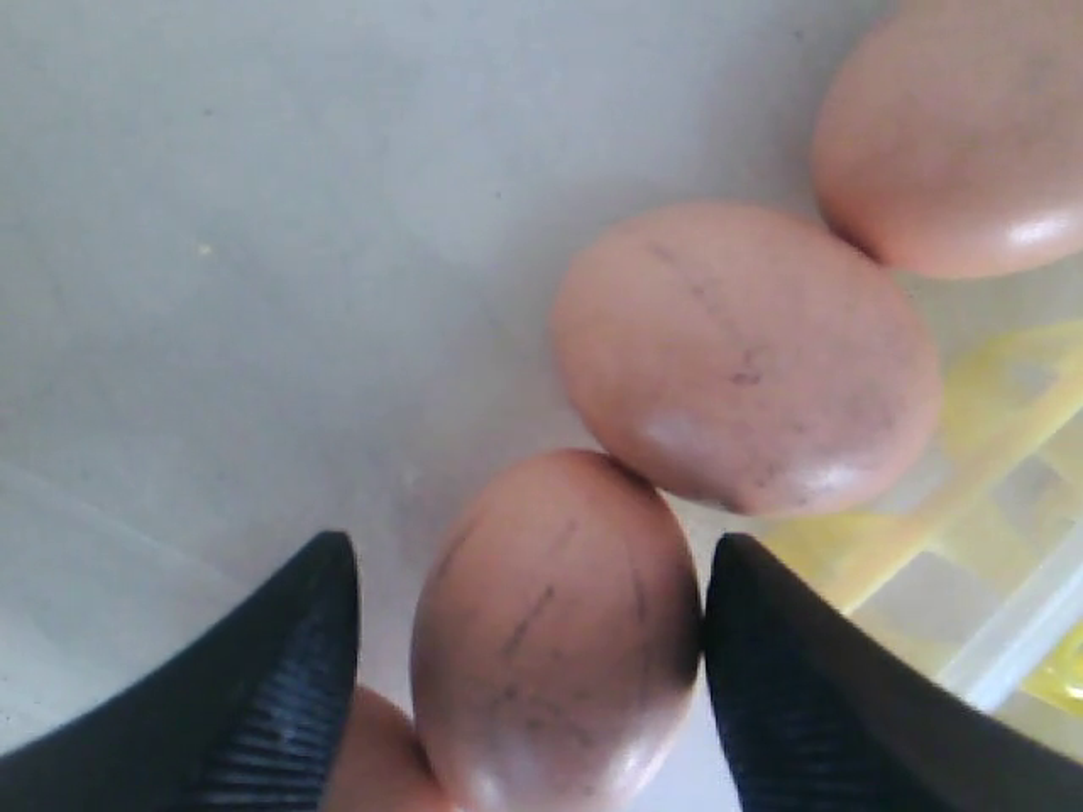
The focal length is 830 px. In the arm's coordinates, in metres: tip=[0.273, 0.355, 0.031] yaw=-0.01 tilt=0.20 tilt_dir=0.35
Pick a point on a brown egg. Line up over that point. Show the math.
Brown egg: pixel (559, 621)
Spot straight below the gripper: (534, 591)
Error right in the image: about -0.001 m
Error up in the image: about 0.005 m, after correcting for the viewing angle (in raw pixels, the point is below the landing spot)
Image right, in the arm's axes = (cos(yaw), sin(yaw)) = (cos(-0.01), sin(-0.01)) = (1.000, -0.010)
Image up, in the arm's axes = (-sin(yaw), cos(yaw)) = (0.010, 1.000)
Move = error right * image right + error up * image up = -0.001 * (1.000, -0.010) + 0.005 * (0.010, 1.000) = (-0.001, 0.005) m
Target = tip + move = (0.273, 0.355) + (-0.001, 0.005) = (0.272, 0.360) m
Length of the move = sqrt((-0.001)^2 + 0.005^2) = 0.005 m
Lined up before the move (within 0.02 m)? 0.005 < 0.02, so yes
